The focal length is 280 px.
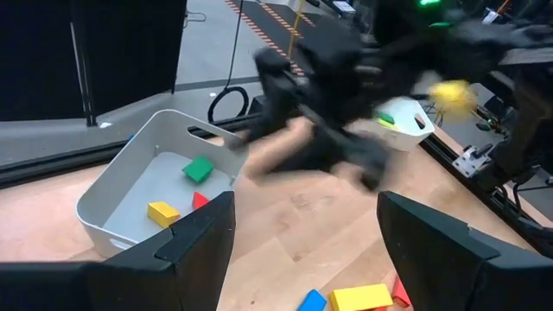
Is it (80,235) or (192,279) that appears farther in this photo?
(80,235)

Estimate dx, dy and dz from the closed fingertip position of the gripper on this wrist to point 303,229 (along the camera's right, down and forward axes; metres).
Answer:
(0.029, 0.092, 0.329)

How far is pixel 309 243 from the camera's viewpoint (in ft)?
1.40

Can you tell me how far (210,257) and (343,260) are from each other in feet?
1.27

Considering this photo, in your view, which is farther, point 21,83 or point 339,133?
point 21,83

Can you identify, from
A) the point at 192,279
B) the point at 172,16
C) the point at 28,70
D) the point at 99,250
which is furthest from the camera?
the point at 172,16

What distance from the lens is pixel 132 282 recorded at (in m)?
0.05

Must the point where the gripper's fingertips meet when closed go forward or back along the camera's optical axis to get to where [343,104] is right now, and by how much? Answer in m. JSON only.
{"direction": "forward", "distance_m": 0.132}

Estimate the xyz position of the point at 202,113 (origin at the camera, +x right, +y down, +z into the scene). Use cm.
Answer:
(-49.3, -28.9, 181.2)

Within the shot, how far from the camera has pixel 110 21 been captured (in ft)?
3.92

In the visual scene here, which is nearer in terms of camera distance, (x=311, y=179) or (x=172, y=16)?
(x=311, y=179)

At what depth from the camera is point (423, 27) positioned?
22.0 centimetres

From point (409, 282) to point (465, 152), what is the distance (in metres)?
0.81

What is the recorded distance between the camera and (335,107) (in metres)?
0.24

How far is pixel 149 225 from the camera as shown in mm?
357

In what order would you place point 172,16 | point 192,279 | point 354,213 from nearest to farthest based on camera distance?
point 192,279 → point 354,213 → point 172,16

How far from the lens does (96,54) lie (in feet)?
4.08

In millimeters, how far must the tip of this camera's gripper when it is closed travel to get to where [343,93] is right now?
156

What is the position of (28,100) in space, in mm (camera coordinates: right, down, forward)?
(-1125, -260, 1246)

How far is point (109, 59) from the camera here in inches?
51.57

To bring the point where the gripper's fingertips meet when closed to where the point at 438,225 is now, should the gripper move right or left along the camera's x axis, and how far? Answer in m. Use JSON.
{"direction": "right", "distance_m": 0.032}

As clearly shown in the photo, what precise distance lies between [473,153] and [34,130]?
5.841 feet

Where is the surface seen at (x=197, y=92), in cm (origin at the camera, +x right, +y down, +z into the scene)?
(-56.6, -46.2, 194.6)

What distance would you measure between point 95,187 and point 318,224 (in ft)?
1.03

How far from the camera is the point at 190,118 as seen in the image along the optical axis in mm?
401

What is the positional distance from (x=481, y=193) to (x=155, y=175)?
2.394 feet

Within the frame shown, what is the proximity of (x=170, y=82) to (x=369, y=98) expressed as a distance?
1.74m
